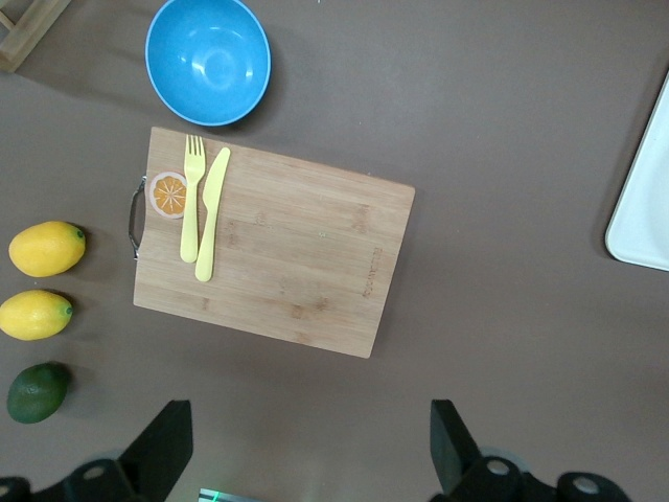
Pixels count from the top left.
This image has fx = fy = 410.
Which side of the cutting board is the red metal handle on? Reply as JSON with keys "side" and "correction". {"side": "left", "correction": "the metal handle is dark grey or black, not red"}
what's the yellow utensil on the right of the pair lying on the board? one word Knife
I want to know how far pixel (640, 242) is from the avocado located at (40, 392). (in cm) 80.4
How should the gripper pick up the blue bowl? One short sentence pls Pinch it by the rim with one finger inside and one outside, and keep it level as you lift.
